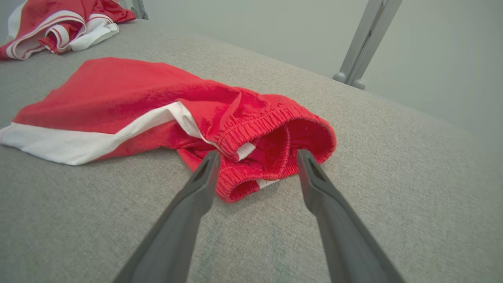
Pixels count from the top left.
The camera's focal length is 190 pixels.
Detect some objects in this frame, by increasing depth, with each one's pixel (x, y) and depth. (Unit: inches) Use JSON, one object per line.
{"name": "red and white garment", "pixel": [109, 107], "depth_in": 7.0}
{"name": "grey metal post", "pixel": [377, 16], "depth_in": 20.3}

